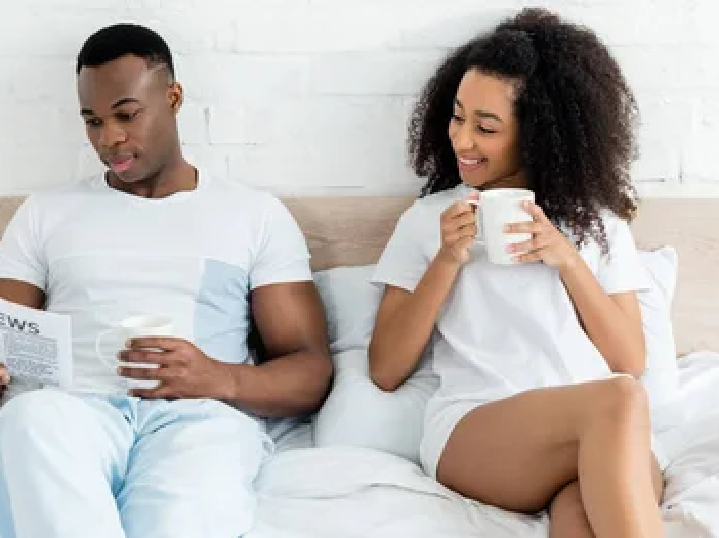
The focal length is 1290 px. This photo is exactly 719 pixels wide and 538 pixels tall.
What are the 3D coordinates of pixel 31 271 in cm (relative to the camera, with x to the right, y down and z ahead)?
(-49, 0, 191)

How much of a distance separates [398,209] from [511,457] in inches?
25.4

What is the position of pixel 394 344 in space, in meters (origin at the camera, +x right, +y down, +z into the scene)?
(0.05, 0.11, 1.81)

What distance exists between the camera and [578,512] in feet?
4.89

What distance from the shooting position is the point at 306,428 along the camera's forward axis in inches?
76.1

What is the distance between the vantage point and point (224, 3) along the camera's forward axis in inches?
80.4

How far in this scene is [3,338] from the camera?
1.57m

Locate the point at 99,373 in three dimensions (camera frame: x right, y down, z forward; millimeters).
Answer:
(-372, 149, 1831)

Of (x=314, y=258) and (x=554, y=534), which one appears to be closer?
(x=554, y=534)

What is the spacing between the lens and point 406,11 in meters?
2.05

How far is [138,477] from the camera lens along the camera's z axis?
158 centimetres

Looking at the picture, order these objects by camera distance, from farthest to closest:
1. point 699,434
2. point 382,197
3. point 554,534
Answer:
point 382,197 → point 699,434 → point 554,534

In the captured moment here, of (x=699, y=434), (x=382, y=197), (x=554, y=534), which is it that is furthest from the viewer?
(x=382, y=197)

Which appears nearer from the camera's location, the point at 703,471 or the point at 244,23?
the point at 703,471

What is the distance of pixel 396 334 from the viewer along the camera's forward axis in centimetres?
181

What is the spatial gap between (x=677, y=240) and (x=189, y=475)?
3.15 feet

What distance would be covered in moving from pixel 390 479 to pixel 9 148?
35.4 inches

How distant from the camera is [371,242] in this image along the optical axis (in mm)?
2117

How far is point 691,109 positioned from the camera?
2103mm

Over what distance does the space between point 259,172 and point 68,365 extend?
25.9 inches

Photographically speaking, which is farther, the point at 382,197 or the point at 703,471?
the point at 382,197

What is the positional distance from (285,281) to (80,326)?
31 cm

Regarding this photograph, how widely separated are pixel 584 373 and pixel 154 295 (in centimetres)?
62
